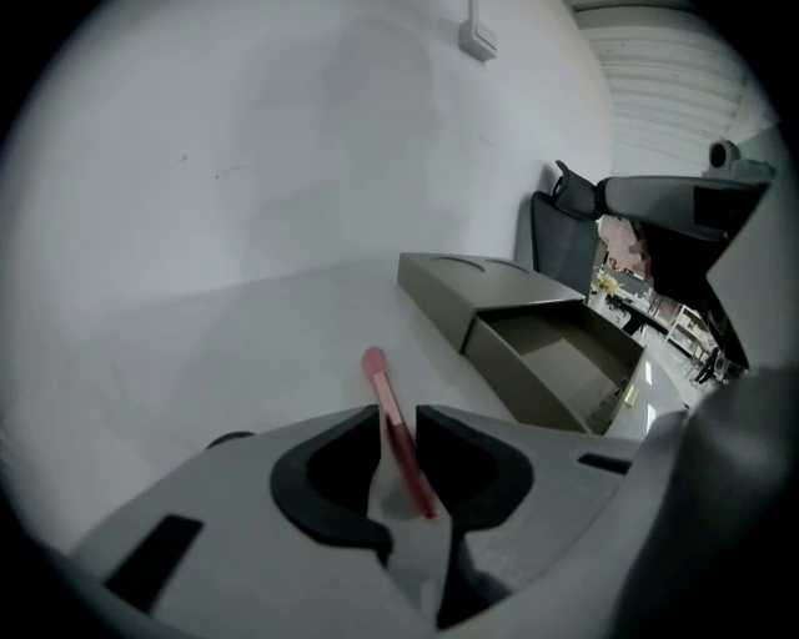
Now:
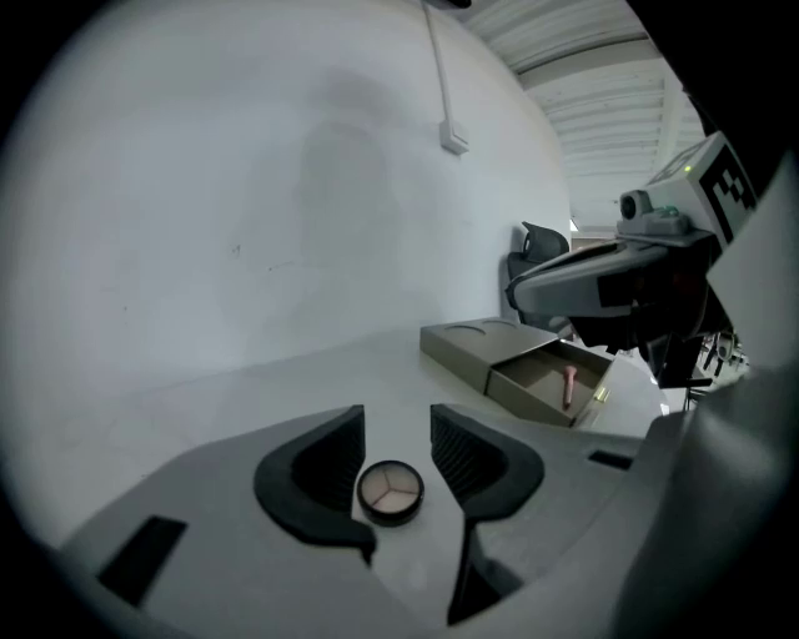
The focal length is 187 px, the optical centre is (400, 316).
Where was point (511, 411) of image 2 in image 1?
[492, 386]
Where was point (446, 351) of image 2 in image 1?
[424, 285]
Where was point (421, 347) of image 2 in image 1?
[398, 280]
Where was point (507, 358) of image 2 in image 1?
[502, 307]
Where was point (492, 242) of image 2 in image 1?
[516, 174]
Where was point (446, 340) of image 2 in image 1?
[428, 272]
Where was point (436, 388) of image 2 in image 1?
[397, 333]
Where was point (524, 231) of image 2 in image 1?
[557, 172]
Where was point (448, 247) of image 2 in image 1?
[458, 165]
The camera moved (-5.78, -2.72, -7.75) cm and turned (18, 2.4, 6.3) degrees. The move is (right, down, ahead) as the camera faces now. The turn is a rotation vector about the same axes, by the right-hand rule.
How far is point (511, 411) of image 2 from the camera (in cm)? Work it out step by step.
In image 1: (492, 386)
Lens distortion: too large to triangulate
Depth ≈ 19.5 cm
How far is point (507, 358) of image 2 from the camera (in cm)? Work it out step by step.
In image 1: (502, 307)
Lens distortion: too large to triangulate
Depth ≈ 23.7 cm
